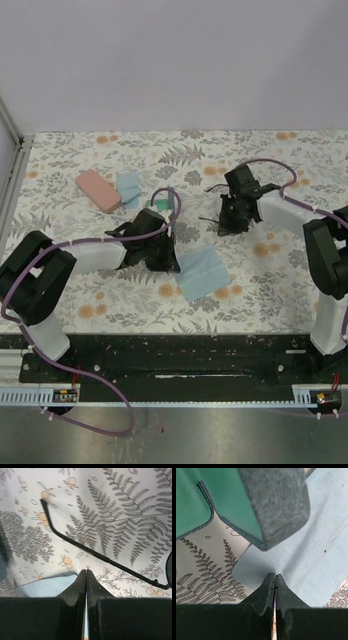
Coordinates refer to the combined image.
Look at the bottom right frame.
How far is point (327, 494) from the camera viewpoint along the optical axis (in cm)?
14.8

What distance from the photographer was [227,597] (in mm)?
140

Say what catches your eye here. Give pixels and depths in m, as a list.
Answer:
- open case [271, 493]: 0.037 m
- light blue cloth [327, 537]: 0.165 m

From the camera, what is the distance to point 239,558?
0.13 metres

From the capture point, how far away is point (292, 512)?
0.04 m

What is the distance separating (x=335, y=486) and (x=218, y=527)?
11.1 cm

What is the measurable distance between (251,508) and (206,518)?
2.61 inches

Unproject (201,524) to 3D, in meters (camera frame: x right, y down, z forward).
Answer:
(-0.033, -0.017, 0.097)

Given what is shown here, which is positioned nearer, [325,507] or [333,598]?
[325,507]

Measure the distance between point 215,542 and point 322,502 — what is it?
0.10m

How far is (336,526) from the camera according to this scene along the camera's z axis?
166 millimetres

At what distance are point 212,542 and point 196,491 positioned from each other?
36 mm

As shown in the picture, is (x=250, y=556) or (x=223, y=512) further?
(x=250, y=556)

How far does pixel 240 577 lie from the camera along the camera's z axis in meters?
0.14

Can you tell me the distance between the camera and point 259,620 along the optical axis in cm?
4.3

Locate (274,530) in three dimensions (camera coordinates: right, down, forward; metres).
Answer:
(0.003, -0.006, 0.041)

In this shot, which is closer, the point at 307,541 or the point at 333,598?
the point at 307,541

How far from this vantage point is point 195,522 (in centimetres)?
9.7
